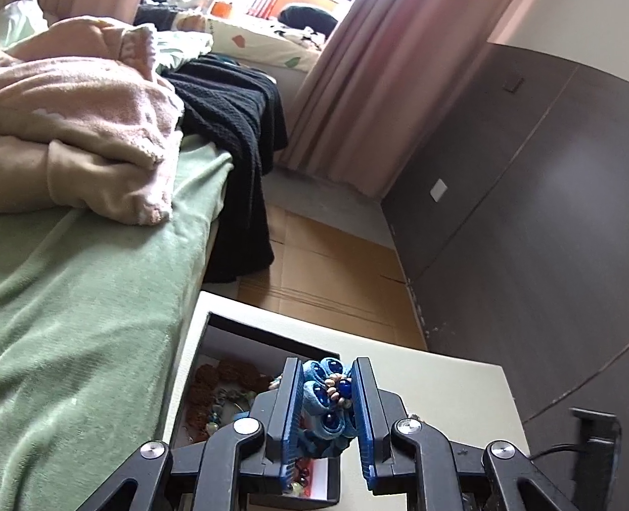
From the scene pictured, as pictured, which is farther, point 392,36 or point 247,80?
point 392,36

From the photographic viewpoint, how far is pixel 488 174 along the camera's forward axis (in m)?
1.022

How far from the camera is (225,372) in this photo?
0.219m

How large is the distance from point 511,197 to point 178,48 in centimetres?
121.9

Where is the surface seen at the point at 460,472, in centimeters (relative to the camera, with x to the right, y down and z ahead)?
(3.8, 5.6, 6.0)

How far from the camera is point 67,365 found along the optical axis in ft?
0.568

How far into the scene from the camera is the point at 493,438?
290mm

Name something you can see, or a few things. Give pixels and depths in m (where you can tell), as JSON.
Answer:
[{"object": "bed", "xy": [45, 298]}, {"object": "open black box", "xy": [267, 334], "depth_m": 0.220}, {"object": "blue beaded bracelet", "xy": [328, 402]}]

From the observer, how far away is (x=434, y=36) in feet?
3.697

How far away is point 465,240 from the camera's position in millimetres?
1046

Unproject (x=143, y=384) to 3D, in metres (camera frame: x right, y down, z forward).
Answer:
(-0.137, 0.099, 0.204)

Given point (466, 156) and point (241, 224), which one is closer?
point (241, 224)

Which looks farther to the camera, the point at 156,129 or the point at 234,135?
the point at 234,135

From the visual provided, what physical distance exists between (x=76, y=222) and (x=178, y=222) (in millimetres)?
130

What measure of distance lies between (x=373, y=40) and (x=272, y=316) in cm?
137.5

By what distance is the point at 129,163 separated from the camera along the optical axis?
1.022 ft

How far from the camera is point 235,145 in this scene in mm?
558

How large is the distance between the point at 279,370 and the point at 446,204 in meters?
1.181
